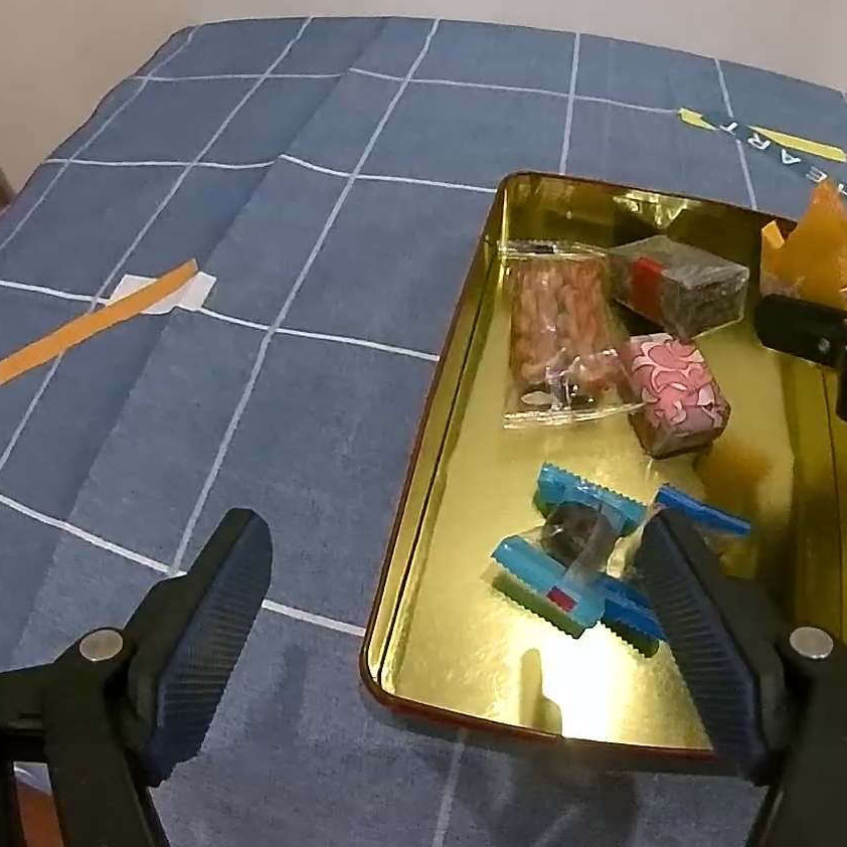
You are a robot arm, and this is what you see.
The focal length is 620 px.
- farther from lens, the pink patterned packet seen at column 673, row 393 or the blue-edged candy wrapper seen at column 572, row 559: the pink patterned packet
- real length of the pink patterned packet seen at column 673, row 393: 2.0 in
